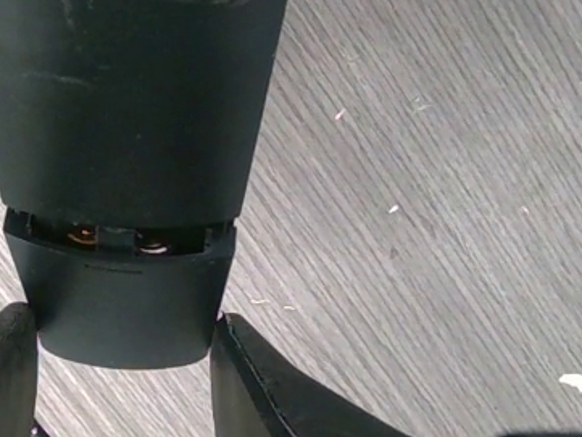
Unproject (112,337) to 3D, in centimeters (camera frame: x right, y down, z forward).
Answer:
(-3.5, 2.4, 13.4)

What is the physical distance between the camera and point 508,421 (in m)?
0.255

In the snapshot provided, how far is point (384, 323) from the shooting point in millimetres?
245

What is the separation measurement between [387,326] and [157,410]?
97 mm

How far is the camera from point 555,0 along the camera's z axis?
203mm

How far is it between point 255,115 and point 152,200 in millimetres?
20

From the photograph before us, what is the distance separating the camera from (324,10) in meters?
0.209

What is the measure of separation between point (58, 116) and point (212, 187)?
0.027 meters

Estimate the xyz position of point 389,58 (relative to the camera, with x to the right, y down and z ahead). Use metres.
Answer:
(0.027, -0.046, 0.213)

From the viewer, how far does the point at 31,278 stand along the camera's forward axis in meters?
0.125

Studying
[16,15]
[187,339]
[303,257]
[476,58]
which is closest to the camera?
[16,15]

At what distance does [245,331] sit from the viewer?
0.407ft

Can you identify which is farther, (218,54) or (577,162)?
(577,162)

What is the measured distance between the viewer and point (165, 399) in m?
0.269

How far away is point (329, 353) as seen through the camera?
0.828 ft

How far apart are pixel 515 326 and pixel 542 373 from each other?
1.9cm

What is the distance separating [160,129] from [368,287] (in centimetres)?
15.5

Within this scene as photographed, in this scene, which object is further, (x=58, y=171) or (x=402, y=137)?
(x=402, y=137)

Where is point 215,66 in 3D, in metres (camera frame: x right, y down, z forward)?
(-0.010, -0.020, 0.092)

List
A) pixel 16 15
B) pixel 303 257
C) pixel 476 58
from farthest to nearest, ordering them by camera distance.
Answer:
pixel 303 257 > pixel 476 58 > pixel 16 15

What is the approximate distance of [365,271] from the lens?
23.9cm

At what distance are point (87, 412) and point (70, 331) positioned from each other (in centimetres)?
15.9

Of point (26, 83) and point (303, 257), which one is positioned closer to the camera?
point (26, 83)
